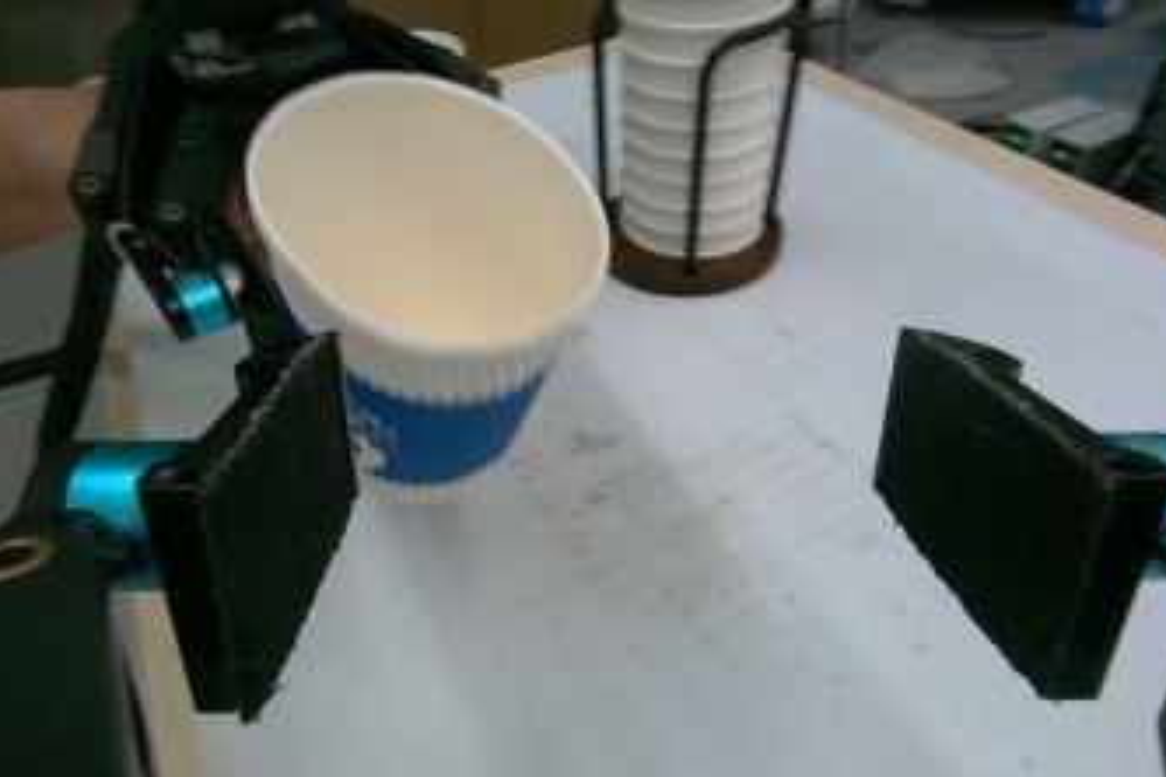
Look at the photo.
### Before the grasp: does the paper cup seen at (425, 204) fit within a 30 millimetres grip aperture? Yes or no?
no

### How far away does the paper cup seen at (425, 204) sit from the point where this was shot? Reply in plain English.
The paper cup seen at (425, 204) lies at roughly 185 millimetres from the camera.

